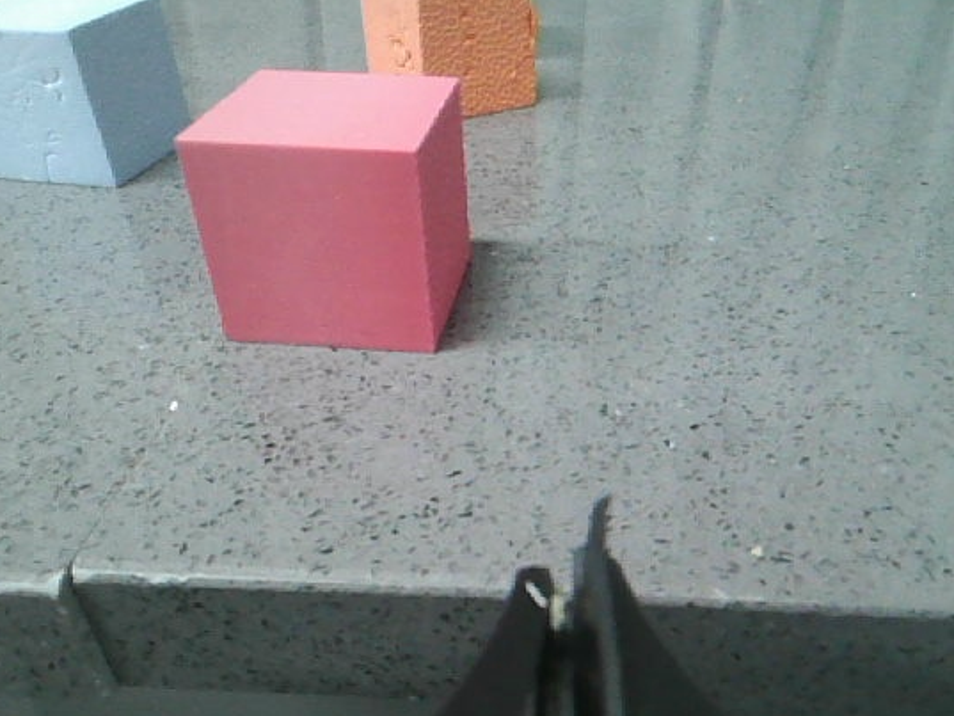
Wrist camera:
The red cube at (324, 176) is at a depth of 22.2 cm.
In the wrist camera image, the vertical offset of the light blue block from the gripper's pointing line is 5.7 cm up.
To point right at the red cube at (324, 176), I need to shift 6.2 cm to the left and 4.4 cm up.
